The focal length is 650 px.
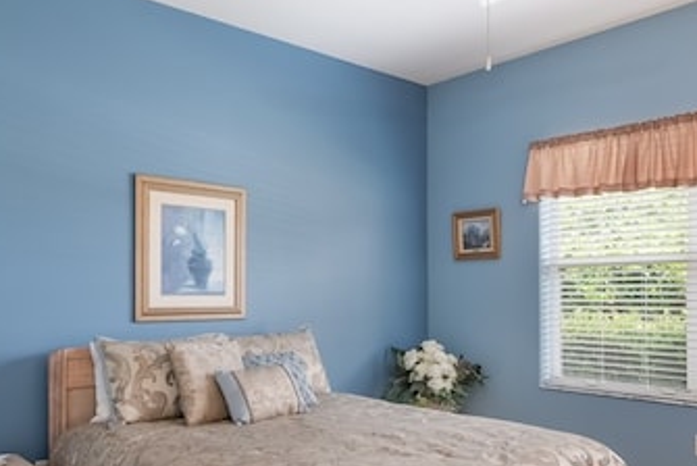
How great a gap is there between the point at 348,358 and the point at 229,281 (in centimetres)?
107

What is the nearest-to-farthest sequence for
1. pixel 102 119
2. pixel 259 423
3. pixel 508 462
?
pixel 508 462, pixel 259 423, pixel 102 119

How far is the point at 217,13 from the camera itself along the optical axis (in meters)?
3.75

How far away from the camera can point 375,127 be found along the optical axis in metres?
4.65

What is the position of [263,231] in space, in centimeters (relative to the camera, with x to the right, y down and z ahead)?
(-51, 0, 397)

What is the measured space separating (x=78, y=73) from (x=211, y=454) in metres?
2.06

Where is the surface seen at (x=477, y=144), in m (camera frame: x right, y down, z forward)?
(0.93, -0.62, 4.63)

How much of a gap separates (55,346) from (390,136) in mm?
2668

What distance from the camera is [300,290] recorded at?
4139 millimetres

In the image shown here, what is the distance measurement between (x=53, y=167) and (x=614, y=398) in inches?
131

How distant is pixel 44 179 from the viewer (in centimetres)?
317

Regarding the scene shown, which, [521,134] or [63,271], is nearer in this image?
[63,271]

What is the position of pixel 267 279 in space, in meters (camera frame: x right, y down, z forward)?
(-0.49, 0.29, 3.97)

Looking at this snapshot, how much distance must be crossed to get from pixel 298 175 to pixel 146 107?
3.41 feet

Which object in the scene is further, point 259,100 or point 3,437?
point 259,100

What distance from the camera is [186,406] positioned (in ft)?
9.38

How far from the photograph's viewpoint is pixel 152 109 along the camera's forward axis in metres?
3.56

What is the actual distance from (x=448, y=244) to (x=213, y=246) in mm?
1846

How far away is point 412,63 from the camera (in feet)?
14.9

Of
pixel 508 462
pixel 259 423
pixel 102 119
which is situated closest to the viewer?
pixel 508 462

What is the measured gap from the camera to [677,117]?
3541 millimetres

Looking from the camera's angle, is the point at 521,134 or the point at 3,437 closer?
the point at 3,437

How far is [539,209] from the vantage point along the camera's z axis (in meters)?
4.23
